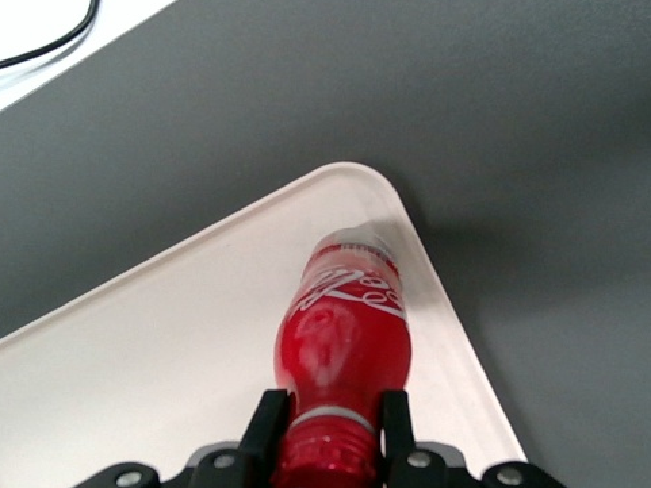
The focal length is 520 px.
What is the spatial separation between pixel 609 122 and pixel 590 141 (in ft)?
0.044

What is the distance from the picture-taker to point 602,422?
0.282 m

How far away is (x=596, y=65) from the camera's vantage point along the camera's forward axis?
10.37 inches

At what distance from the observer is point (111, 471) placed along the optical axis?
0.108 metres

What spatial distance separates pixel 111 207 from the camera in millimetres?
337

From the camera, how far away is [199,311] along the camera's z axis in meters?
0.331

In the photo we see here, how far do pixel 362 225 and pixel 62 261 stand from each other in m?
0.199

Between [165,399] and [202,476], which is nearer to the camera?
[202,476]

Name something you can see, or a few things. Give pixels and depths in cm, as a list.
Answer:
- coke bottle [340, 346]: 15.8 cm

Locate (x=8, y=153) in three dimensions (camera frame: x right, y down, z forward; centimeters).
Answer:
(-20.5, -5.9, 35.0)

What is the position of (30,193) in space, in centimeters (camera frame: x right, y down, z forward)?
(-19.1, -3.3, 34.9)

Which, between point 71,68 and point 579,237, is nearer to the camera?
point 579,237

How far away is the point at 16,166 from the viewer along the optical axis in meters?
0.349

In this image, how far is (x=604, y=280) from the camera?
10.79 inches

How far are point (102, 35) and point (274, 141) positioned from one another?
0.135 metres

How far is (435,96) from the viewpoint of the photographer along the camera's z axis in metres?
0.284

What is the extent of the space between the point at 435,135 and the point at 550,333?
12.8cm
